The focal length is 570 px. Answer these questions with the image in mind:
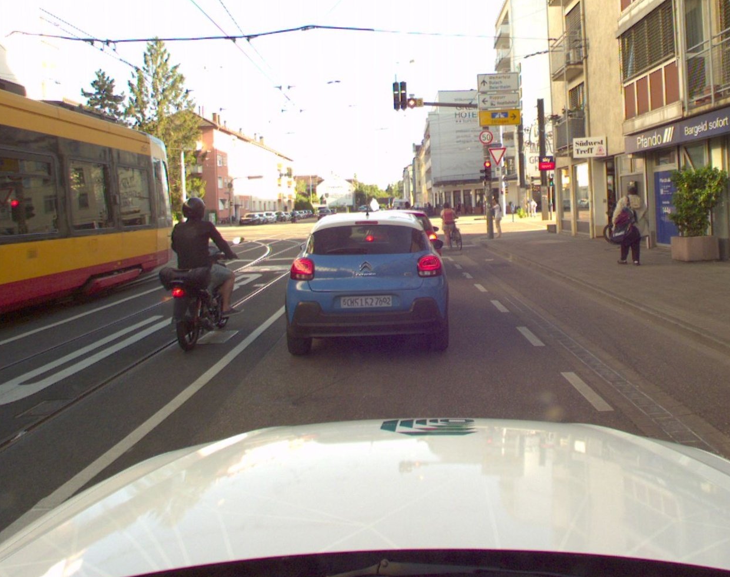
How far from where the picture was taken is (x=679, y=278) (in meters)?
8.89

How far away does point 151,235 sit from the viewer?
42.3 ft

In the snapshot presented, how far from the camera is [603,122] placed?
16.5m

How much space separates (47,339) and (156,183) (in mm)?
6179

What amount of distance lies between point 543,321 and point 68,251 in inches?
294

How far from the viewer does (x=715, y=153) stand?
1068cm

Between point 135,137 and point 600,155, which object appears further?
point 600,155

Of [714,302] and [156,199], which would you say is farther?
[156,199]

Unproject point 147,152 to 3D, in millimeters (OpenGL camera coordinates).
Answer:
(-4663, 2974, -12657)

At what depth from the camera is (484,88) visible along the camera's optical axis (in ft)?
72.0

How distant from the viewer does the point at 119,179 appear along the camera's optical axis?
447 inches

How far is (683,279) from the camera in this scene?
8787 mm

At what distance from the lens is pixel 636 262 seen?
1110cm

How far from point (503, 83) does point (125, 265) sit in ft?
53.6

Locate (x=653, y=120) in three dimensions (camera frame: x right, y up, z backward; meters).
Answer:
(6.57, 3.72, -11.96)

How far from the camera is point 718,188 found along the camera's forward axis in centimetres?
1021

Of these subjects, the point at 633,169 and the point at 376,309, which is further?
the point at 633,169

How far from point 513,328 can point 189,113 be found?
61219 mm

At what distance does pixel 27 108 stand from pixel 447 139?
2629 inches

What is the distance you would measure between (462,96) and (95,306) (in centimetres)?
6735

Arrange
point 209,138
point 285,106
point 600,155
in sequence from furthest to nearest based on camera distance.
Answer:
point 209,138
point 285,106
point 600,155

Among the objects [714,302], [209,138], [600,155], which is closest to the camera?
[714,302]

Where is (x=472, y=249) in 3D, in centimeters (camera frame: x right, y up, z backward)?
(375, 133, -1922)
